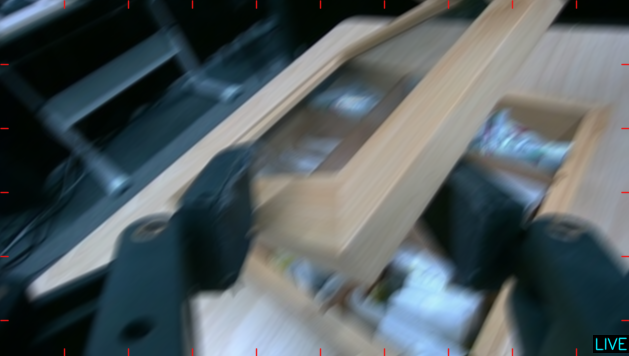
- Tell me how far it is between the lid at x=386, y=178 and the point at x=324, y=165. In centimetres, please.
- Roughly 17 centimeters in a straight line.
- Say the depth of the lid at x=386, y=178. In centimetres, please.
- Somewhere near 8 centimeters.
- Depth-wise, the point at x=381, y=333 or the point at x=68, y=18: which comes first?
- The point at x=381, y=333 is the nearer one.
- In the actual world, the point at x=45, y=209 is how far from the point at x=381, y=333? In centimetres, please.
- About 197 centimeters, straight-line.
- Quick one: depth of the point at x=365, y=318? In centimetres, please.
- Roughly 17 centimeters.
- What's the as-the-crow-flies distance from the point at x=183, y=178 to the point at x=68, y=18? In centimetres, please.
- I get 177 centimeters.
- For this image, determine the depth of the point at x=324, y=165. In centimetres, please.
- About 25 centimeters from the camera.
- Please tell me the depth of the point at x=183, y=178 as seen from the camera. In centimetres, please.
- Roughly 41 centimeters from the viewpoint.
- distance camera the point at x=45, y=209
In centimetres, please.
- 158 centimeters or so.
